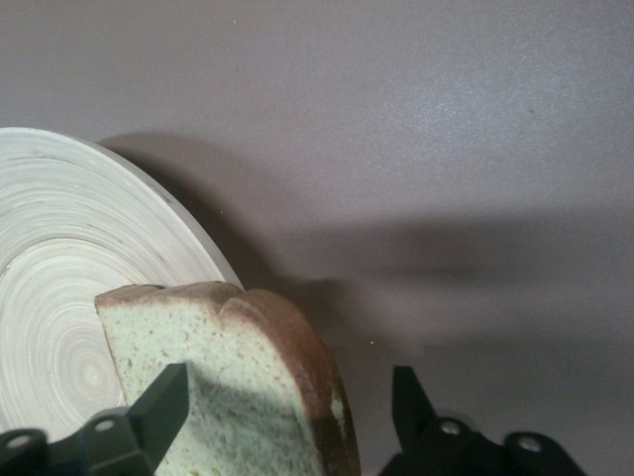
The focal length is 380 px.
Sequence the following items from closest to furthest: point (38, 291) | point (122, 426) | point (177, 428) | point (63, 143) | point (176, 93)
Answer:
point (122, 426), point (177, 428), point (63, 143), point (176, 93), point (38, 291)

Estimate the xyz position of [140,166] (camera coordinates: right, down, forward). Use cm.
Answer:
(-10.4, -4.2, 22.1)

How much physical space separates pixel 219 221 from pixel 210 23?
0.331 ft

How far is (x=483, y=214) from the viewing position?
0.527 feet

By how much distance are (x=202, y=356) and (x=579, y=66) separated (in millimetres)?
180

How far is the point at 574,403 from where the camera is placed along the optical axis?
0.519 feet

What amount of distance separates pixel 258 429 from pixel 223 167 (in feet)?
0.419

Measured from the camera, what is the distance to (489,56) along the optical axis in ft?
0.499

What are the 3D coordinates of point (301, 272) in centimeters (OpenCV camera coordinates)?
(-0.9, 1.6, 19.3)

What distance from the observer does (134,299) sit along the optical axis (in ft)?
0.572

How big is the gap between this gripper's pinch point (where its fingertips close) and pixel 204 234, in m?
0.073

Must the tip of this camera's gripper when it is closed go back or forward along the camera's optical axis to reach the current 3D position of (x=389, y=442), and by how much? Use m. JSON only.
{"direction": "forward", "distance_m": 0.025}

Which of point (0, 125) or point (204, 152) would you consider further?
point (0, 125)

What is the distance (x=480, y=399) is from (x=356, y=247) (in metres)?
0.088

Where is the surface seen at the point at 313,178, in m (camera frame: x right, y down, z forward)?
(-0.003, -0.029, 0.185)

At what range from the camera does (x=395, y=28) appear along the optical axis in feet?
0.534

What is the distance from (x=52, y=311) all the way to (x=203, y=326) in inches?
6.46

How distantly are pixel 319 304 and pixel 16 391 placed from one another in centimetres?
23.8

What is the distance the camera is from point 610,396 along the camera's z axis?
0.153 m

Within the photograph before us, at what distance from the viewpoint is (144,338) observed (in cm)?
17.4

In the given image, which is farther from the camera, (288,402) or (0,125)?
(0,125)

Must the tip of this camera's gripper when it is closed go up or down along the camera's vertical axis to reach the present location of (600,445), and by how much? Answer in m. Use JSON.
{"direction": "down", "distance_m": 0.025}

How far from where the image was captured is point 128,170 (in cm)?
16.9

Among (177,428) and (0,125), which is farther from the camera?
(0,125)

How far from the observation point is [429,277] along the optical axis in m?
0.172

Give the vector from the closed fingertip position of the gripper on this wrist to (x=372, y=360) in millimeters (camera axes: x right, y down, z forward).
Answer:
(37, -1, 22)

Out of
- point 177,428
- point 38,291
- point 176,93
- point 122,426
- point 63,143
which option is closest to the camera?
point 122,426
